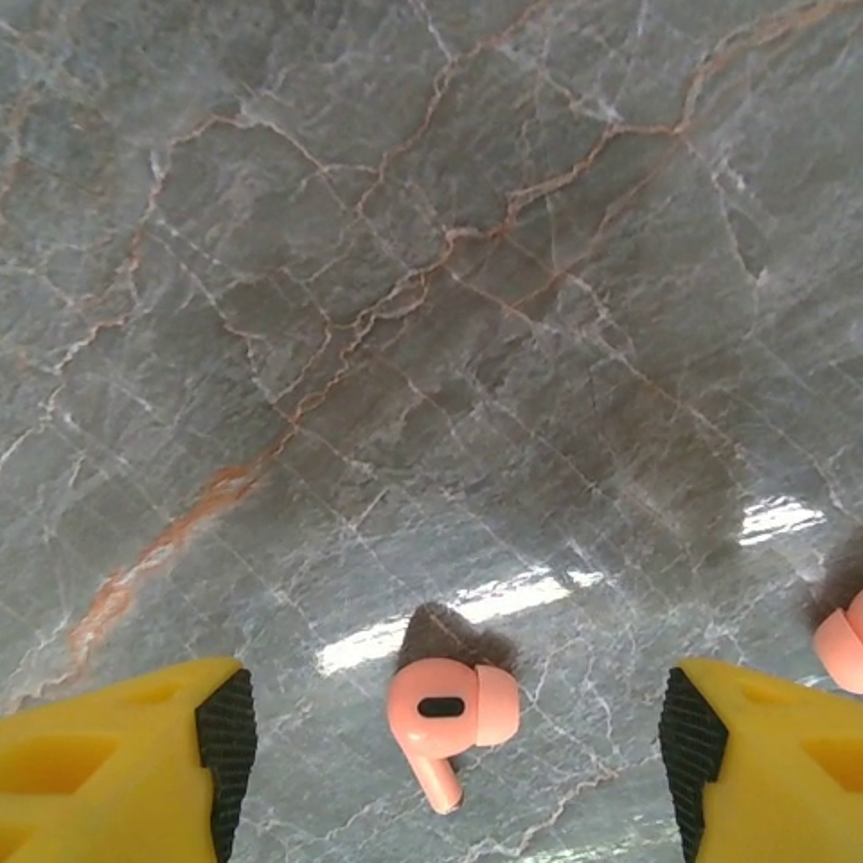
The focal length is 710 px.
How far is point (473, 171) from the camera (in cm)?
9.7
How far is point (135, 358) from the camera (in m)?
0.110
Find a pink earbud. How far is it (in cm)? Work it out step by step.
Pixel: (450, 709)
Opposite edges: (404, 751), (517, 692)
Apparent span = √((517 - 404)² + (751 - 692)²) = 127 px
Physical span ≈ 2.0 cm
Distance = focal length · physical span / apparent span = 710 · 2.0 / 127 = 11.2 cm
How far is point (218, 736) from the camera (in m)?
0.081
